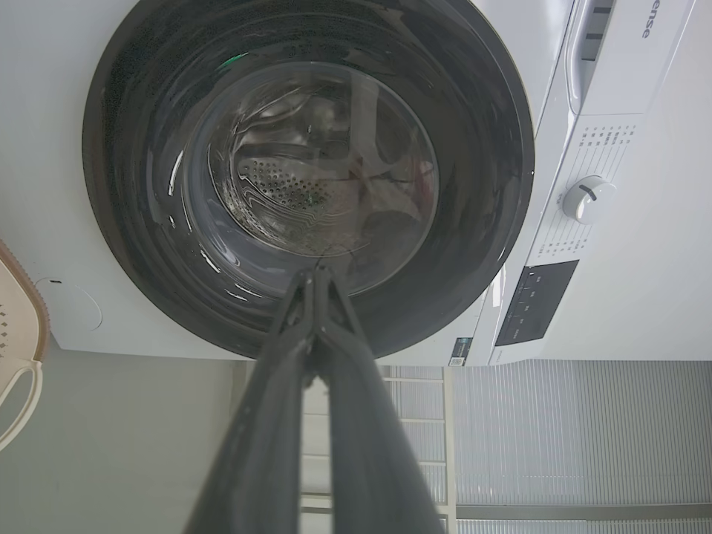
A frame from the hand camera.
<question>Is the dark display panel at (536, 301) more in the foreground than the white dial at (587, 199)?
[1] Yes
[2] No</question>
<answer>[2]</answer>
<question>Is the spot at (208, 346) more in the foreground than the spot at (100, 195)?
[1] No
[2] Yes</question>
<answer>[1]</answer>
<question>Is the spot at (708, 233) more in the foreground than the spot at (109, 471)?
[1] No
[2] Yes</question>
<answer>[2]</answer>
<question>Is the spot at (167, 89) more in the foreground than the spot at (233, 262)?
[1] No
[2] Yes</question>
<answer>[2]</answer>
